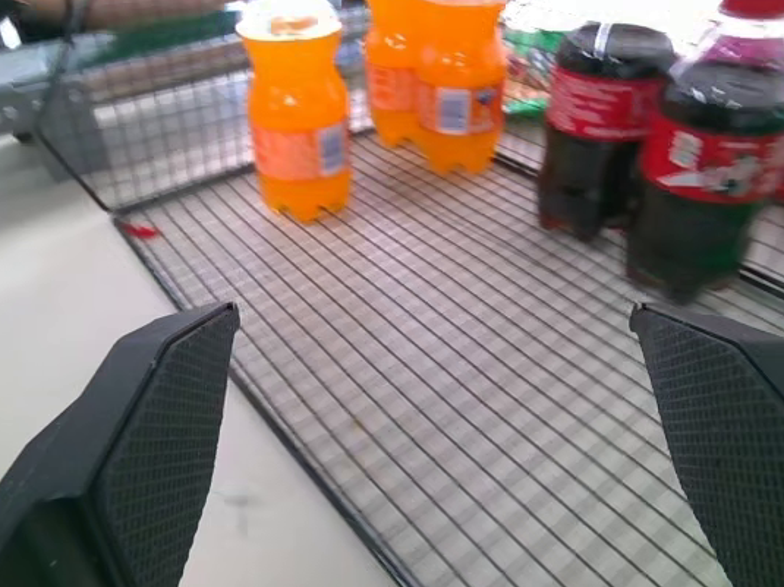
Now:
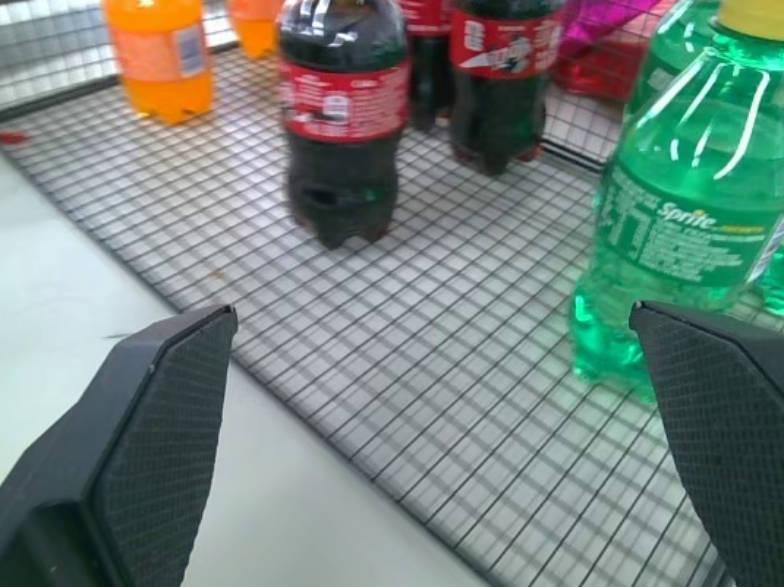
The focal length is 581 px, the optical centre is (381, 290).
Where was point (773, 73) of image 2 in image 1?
out of view
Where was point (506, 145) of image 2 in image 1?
[699, 273]
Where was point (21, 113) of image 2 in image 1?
[156, 203]
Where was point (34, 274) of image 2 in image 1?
hidden
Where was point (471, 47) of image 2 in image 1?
[678, 162]
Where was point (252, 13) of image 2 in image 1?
[394, 104]
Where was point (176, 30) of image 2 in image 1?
[319, 128]
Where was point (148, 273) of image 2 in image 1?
[273, 411]
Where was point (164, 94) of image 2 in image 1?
[301, 192]
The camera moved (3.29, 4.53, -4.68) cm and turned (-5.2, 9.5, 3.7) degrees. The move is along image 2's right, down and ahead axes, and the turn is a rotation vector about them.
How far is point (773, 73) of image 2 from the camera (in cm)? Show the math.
In image 1: out of view, so can't triangulate
Depth by eye: about 16.8 cm
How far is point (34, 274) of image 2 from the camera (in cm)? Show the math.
In image 1: hidden, so can't triangulate
Depth by eye: about 30.1 cm
